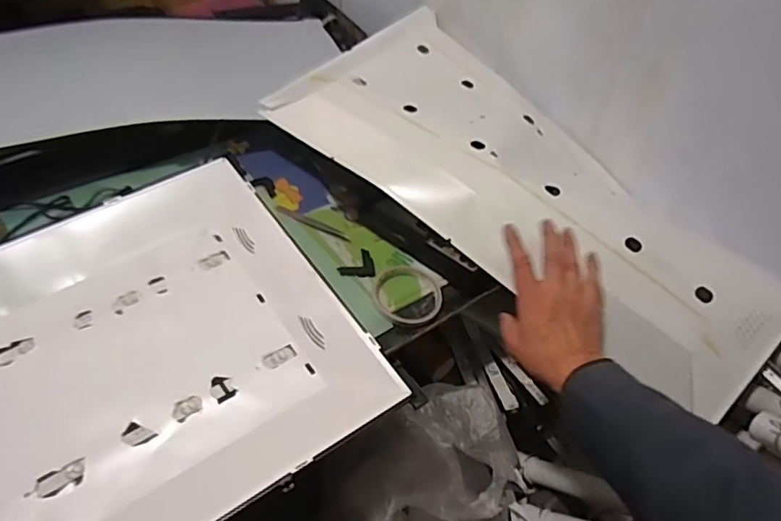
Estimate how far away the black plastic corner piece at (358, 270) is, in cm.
74.2
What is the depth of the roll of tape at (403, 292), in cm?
71.9
